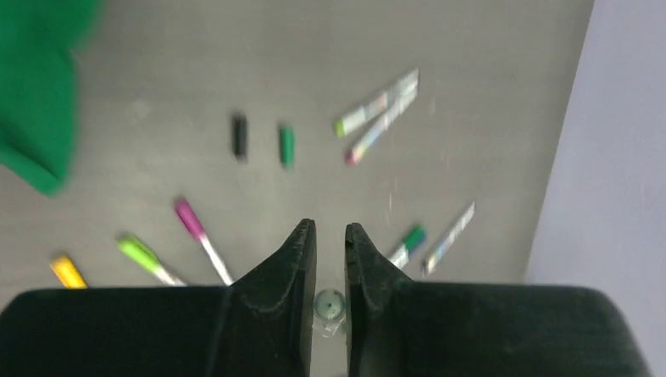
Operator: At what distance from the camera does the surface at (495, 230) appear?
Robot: About 631 mm.
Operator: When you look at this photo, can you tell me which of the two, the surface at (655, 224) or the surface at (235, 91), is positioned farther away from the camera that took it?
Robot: The surface at (655, 224).
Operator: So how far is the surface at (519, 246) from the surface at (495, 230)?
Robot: About 98 mm.
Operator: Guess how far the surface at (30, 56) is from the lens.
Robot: About 252 mm.
